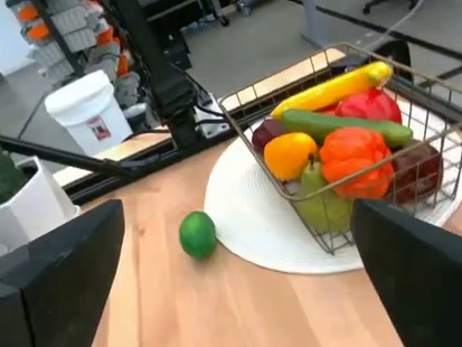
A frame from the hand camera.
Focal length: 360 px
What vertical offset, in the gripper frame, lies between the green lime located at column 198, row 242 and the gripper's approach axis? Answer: down 8.7 inches
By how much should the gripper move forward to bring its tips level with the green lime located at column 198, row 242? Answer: approx. 11.9 inches
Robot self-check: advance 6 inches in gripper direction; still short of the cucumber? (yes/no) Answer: yes
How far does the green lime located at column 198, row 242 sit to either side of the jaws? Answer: left 0.6 inches
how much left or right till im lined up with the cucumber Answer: right 4.9 inches
